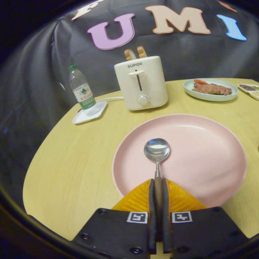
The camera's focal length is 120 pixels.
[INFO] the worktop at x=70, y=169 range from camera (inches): 9.2
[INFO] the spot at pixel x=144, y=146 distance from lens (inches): 8.3
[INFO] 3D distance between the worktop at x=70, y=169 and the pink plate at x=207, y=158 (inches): 11.0
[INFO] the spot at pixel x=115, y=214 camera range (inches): 2.5
